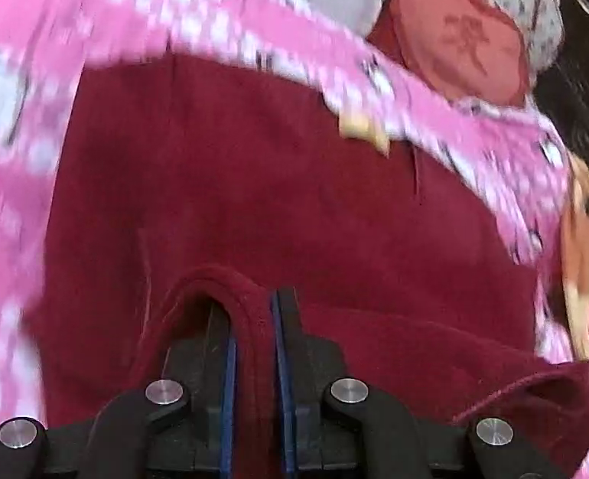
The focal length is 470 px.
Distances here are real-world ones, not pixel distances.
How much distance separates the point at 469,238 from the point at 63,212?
293mm

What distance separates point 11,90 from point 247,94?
146 millimetres

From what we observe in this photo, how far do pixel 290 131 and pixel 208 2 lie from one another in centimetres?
13.7

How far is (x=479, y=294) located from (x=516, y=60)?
77.0 cm

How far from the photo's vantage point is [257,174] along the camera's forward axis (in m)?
0.273

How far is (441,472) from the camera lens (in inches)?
2.73

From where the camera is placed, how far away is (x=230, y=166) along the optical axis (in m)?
0.264

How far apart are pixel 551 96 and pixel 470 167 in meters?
1.052

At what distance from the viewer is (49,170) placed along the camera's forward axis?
23.1 cm

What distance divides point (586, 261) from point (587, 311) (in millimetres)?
65

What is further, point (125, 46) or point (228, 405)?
point (125, 46)

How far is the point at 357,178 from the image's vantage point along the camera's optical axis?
1.045 feet

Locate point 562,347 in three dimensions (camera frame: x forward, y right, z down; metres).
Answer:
(0.487, 0.319, 0.133)

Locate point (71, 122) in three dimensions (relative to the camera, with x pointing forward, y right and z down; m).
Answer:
(0.221, -0.116, -0.059)

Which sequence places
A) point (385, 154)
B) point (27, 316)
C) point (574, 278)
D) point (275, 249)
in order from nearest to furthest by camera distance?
point (27, 316), point (275, 249), point (385, 154), point (574, 278)

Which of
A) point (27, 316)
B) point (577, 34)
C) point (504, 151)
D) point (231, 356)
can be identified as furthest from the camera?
point (577, 34)

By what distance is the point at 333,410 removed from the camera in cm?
7.7

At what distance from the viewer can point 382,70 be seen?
0.439 m

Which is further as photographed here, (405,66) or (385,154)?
(405,66)

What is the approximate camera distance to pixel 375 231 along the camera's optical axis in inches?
12.17

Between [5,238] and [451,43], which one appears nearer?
[5,238]

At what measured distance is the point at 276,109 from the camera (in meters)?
0.297

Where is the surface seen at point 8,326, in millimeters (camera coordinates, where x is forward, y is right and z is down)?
(198, -138, 46)
